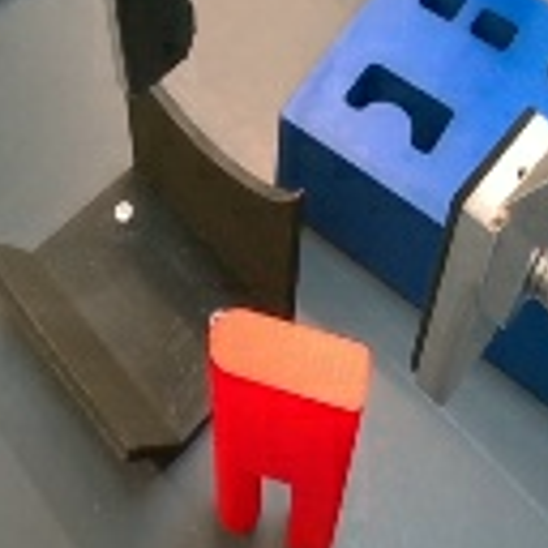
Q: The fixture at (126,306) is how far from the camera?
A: Around 34 cm
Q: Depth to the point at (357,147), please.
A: Around 34 cm
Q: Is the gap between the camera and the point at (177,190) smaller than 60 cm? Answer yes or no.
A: Yes
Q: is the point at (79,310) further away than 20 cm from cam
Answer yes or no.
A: Yes
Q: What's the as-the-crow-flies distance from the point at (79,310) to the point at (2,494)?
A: Around 8 cm
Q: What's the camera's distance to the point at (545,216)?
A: Around 10 cm
